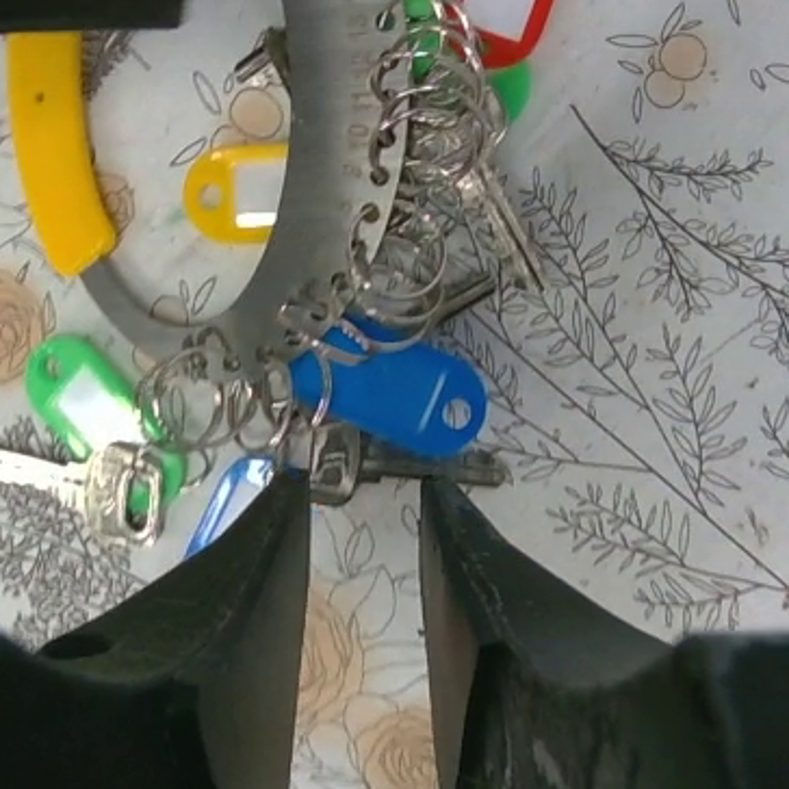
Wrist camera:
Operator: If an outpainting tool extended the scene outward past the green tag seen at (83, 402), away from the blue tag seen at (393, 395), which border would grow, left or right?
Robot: Left
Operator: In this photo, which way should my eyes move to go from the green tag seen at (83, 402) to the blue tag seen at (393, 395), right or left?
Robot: Right
